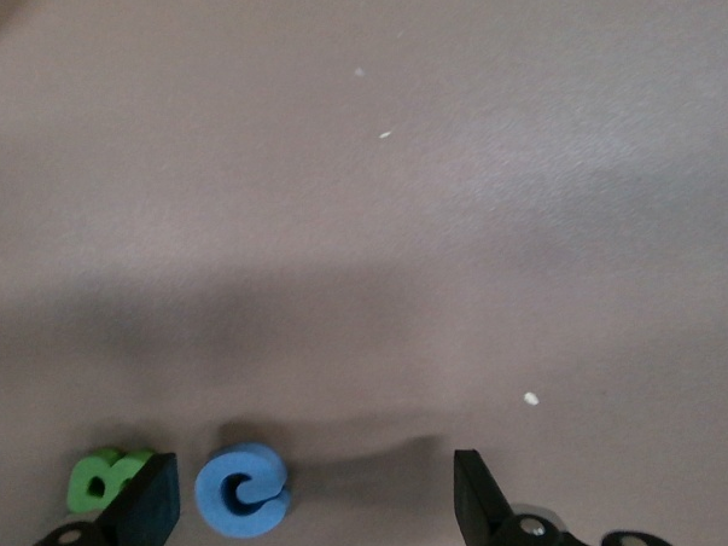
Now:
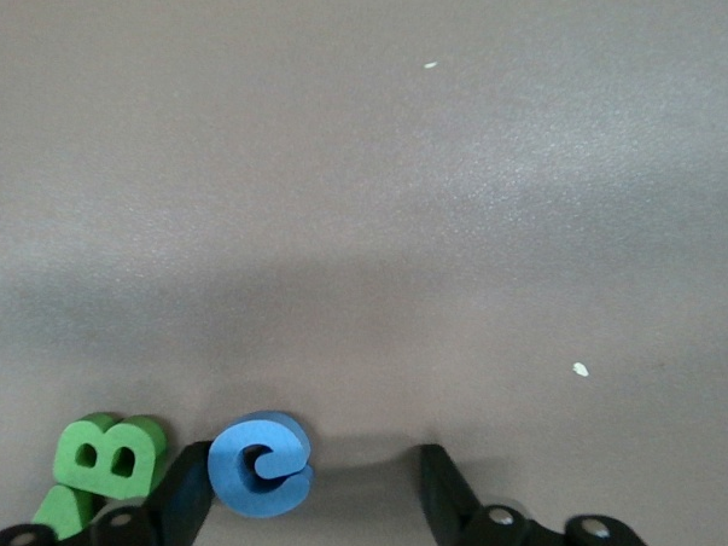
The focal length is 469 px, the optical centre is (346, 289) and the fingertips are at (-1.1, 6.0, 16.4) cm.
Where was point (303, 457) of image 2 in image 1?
[278, 484]
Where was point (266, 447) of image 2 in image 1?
[246, 476]
